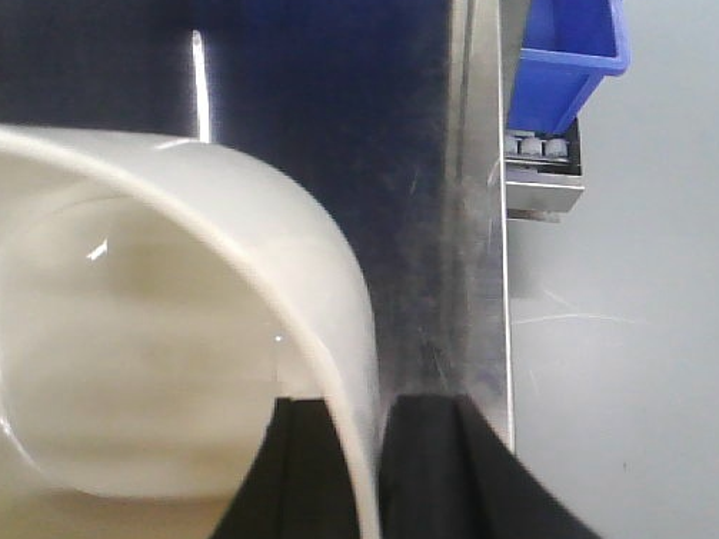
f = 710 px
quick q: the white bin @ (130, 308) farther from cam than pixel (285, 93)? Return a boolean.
False
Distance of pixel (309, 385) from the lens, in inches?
6.8 inches.
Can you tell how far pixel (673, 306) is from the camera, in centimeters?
114.3 centimeters.
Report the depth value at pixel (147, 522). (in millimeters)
176 millimeters.
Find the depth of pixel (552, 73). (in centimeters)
86.3 centimeters.
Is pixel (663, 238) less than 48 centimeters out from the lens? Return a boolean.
False
